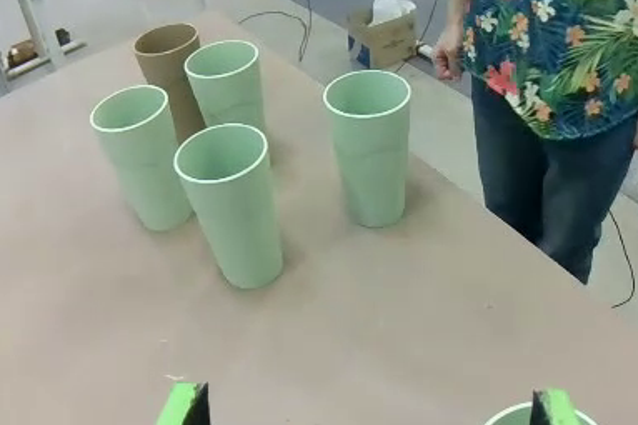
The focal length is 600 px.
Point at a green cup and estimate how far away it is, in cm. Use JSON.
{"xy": [380, 119], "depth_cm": 56.2}
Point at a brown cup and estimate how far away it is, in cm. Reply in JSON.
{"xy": [160, 52], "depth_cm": 78.4}
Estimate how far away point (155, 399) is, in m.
0.541
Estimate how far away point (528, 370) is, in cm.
52.0
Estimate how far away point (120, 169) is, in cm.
64.4
